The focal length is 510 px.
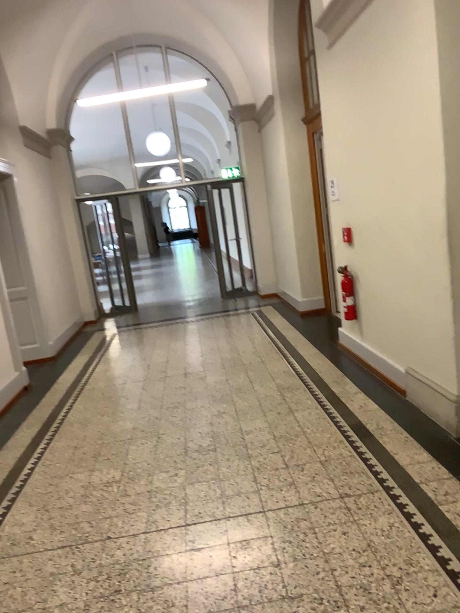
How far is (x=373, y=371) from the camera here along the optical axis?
4.34 metres

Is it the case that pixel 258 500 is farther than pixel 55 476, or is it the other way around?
pixel 55 476

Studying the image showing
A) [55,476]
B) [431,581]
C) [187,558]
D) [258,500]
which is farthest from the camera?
[55,476]

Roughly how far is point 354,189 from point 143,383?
104 inches

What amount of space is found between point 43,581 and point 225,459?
1.23m

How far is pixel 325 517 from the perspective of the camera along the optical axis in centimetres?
245

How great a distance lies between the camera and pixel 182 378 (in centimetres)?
494

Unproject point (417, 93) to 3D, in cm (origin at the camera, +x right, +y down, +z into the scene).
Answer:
(108, -123, 296)

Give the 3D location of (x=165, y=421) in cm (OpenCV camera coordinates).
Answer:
(-51, 90, 394)

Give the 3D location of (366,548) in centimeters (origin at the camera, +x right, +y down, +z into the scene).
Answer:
(59, 106, 220)

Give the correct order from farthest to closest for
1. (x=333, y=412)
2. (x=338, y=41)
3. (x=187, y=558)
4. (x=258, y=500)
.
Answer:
(x=338, y=41) → (x=333, y=412) → (x=258, y=500) → (x=187, y=558)

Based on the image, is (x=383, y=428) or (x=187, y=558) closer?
(x=187, y=558)

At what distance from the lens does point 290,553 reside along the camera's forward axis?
88.2 inches

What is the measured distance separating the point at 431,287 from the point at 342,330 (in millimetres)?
1859

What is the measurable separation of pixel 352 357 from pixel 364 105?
88.3 inches

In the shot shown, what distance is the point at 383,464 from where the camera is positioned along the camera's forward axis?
284 cm

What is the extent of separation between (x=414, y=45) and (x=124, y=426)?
10.6ft

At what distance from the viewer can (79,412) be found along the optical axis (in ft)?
14.4

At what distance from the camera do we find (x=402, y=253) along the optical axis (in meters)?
3.49

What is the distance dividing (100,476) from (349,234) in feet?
9.44

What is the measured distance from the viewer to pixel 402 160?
327 cm

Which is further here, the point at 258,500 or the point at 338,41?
the point at 338,41

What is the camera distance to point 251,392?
434cm
